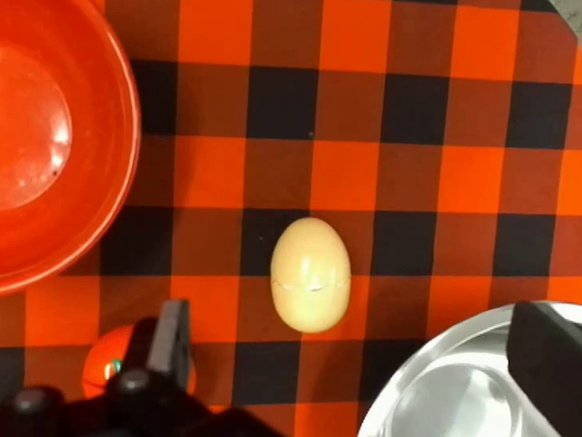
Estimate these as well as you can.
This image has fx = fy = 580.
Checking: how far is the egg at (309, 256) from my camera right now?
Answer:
30.7cm
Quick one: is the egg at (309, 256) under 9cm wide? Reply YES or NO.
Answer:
YES
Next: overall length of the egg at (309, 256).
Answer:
6.2cm
